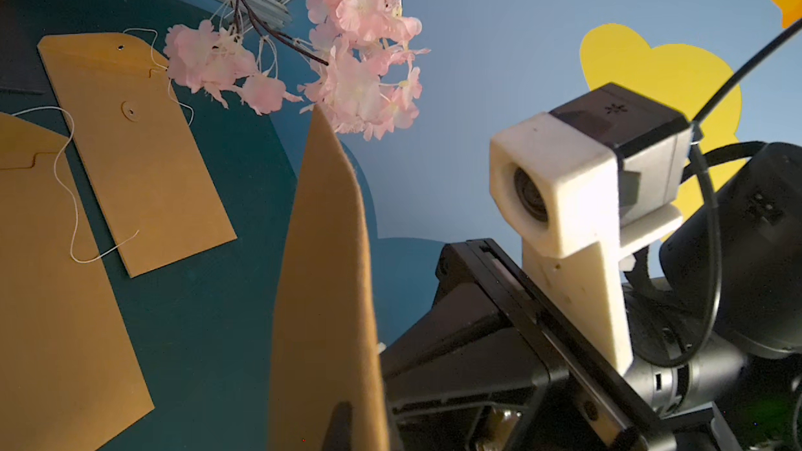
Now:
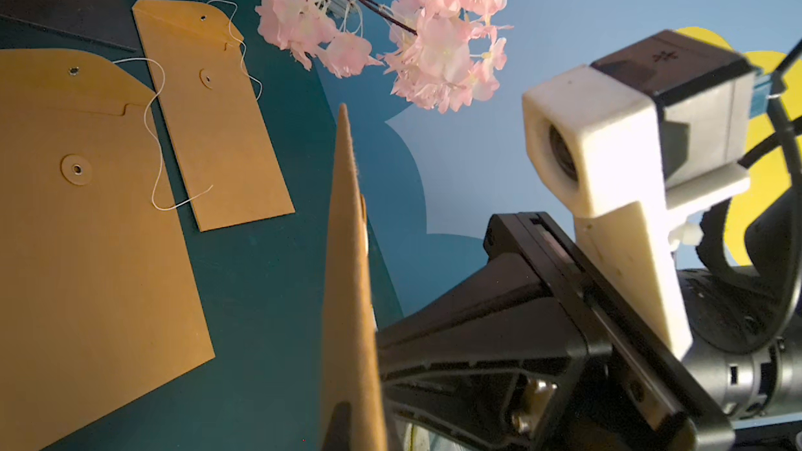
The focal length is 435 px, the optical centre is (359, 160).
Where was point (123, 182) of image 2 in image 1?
[36, 240]
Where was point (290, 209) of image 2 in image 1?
[232, 235]
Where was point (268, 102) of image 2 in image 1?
[203, 126]
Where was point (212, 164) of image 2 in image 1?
[140, 203]
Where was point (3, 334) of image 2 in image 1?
out of view
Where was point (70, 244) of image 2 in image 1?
out of view
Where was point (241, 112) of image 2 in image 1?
[172, 142]
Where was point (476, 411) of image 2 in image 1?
moved
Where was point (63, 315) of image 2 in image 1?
out of view
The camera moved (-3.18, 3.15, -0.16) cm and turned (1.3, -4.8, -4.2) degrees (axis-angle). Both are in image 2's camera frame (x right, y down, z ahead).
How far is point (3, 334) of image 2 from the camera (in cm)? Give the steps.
In image 1: out of view, so can't triangulate
Depth by eye: about 26.1 cm
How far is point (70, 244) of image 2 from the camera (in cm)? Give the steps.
In image 1: out of view, so can't triangulate
Depth by eye: about 31.2 cm
